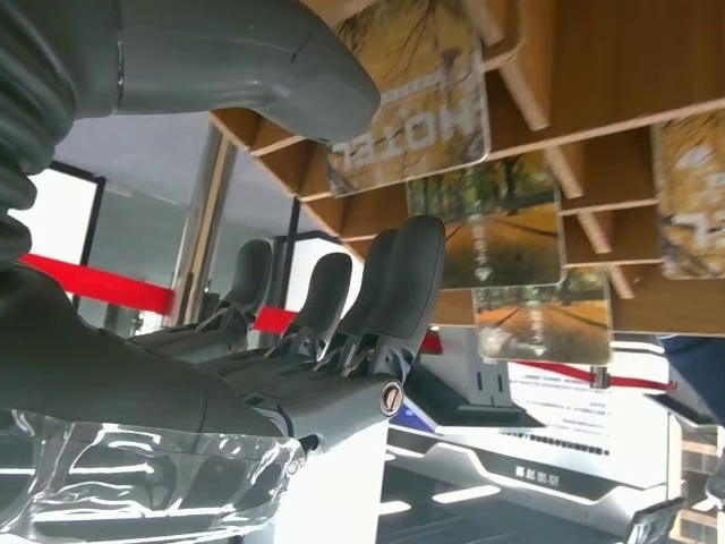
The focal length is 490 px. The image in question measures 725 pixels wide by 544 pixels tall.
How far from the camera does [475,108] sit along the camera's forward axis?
0.334ft

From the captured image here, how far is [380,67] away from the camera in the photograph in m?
0.116

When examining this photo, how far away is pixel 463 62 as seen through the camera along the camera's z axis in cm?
10.1

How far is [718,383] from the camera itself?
1.452 feet

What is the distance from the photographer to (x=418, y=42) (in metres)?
0.107

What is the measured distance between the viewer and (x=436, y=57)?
4.14 inches

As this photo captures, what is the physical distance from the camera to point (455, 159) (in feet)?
0.352

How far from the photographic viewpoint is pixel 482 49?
0.101 meters
